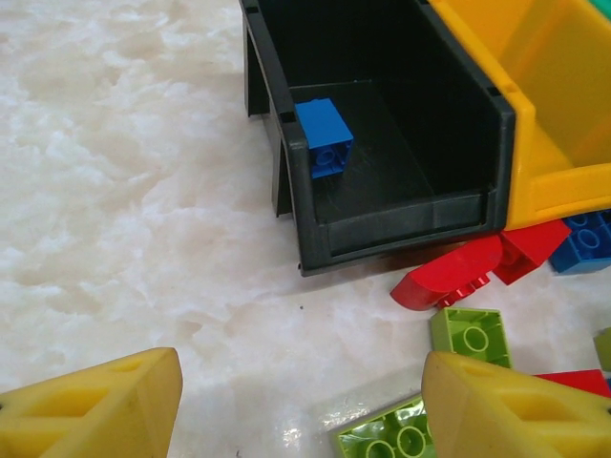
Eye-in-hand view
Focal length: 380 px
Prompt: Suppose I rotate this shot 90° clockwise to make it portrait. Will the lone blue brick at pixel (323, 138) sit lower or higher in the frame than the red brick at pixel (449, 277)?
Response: higher

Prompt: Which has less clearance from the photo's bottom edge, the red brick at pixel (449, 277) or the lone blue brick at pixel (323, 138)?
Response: the red brick

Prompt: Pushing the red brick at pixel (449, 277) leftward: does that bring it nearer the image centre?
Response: yes

